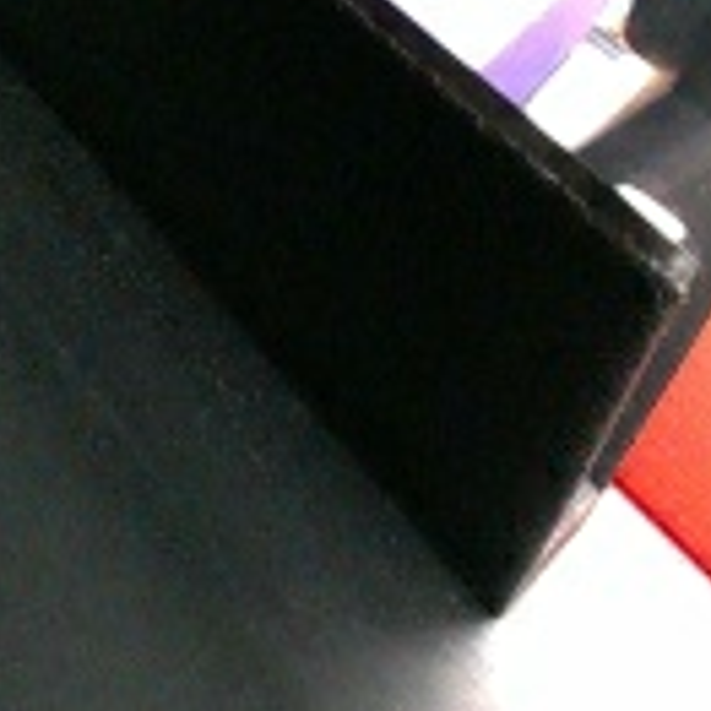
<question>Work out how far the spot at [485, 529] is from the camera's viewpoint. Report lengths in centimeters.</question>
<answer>It's about 10.3 centimeters away.</answer>
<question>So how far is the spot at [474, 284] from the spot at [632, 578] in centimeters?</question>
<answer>Roughly 10.5 centimeters in a straight line.</answer>
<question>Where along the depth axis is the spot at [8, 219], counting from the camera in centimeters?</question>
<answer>I'd say 9.4 centimeters.</answer>
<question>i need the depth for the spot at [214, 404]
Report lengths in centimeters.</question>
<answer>I'd estimate 9.6 centimeters.</answer>
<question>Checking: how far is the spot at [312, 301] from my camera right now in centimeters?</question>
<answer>The camera is 10.8 centimeters from the spot at [312, 301].</answer>
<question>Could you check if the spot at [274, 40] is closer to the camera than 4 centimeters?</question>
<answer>no</answer>
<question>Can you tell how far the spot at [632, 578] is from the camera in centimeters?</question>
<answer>I'd say 17.7 centimeters.</answer>
